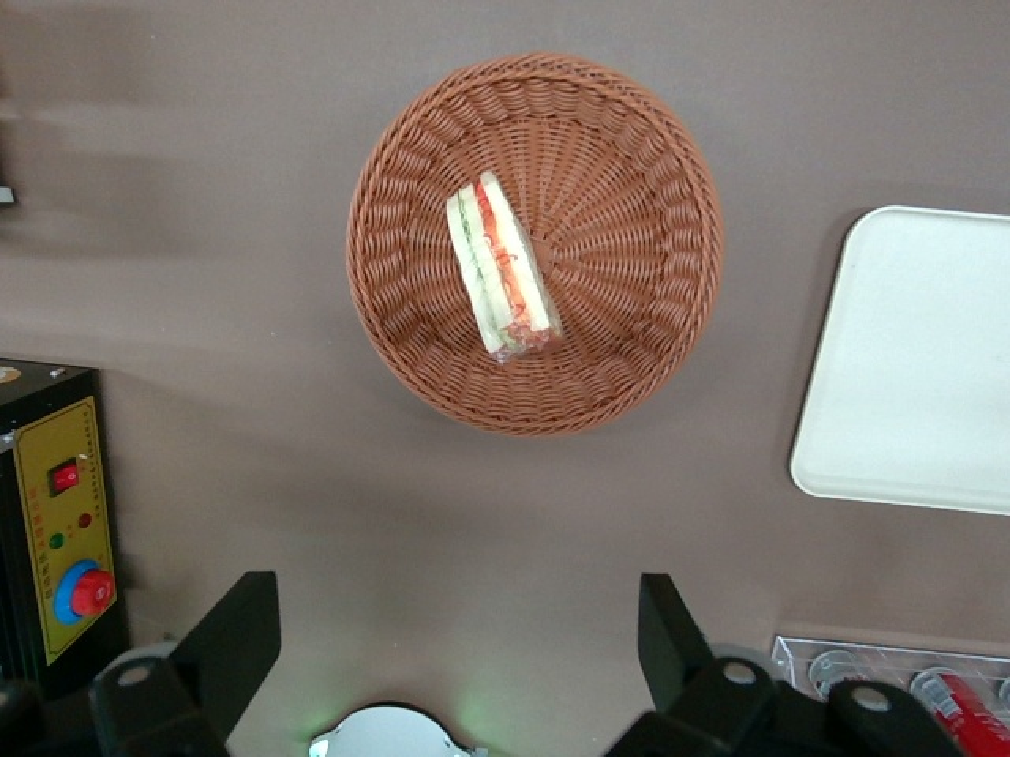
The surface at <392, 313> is 3.4 cm above the work surface.
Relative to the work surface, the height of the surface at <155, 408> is 0.0 cm.
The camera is 54.0 cm above the work surface.
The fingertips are 40.0 cm off the work surface.
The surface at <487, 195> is 5.3 cm above the work surface.
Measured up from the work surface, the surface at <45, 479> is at 8.6 cm.
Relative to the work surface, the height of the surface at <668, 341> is 4.7 cm.
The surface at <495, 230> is 7.7 cm above the work surface.
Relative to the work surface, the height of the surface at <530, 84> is 4.7 cm.
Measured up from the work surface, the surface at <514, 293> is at 11.4 cm.
